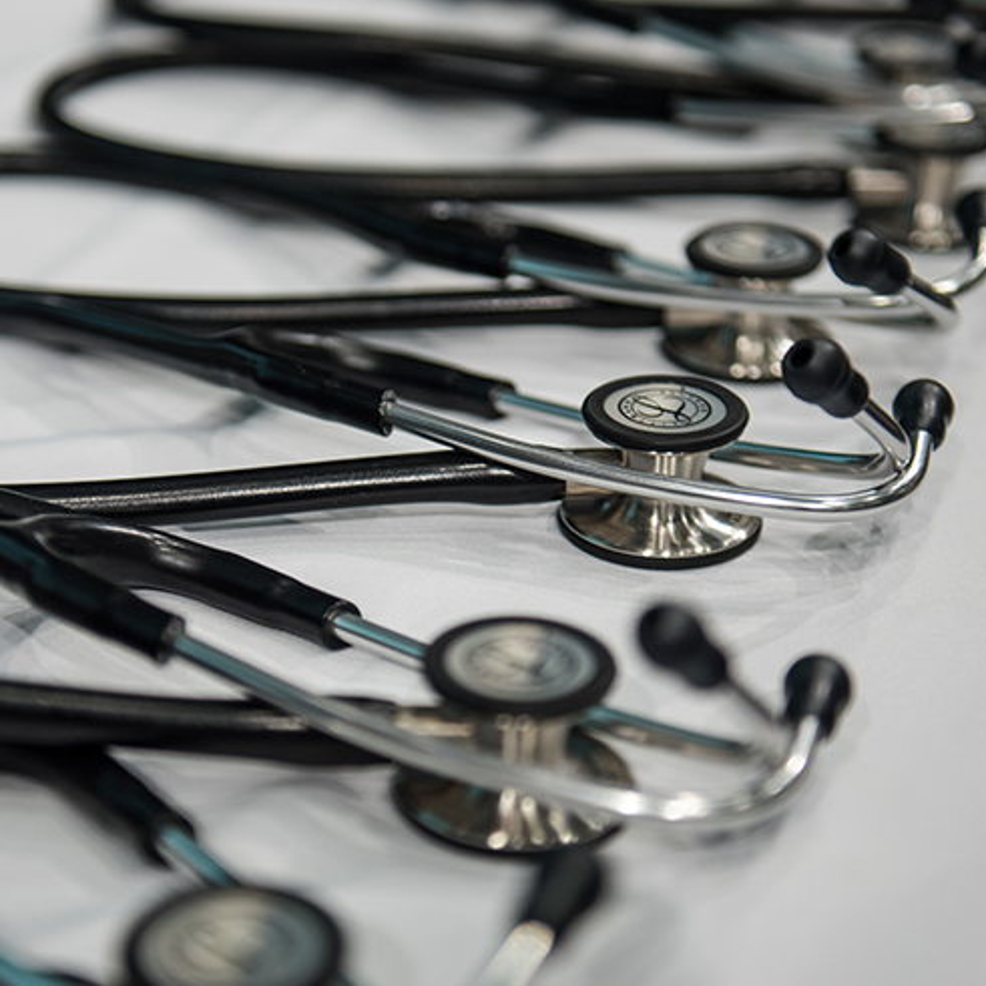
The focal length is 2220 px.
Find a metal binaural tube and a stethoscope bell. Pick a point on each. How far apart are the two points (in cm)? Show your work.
Metal binaural tube: pixel (509, 774), depth ≈ 38.8 cm
Stethoscope bell: pixel (519, 727), depth ≈ 40.2 cm
Difference across the image ≈ 0.7 cm
Depth difference = 40.2 - 38.8 = 1.4 cm
Total distance = √(difference across the image² + depth difference²) = √(0.7² + 1.4²) = 1.6 cm
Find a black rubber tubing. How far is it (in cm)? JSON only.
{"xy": [302, 488], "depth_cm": 50.5}
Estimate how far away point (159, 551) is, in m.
0.465
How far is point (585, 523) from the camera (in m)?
0.517
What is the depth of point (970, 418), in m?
0.587
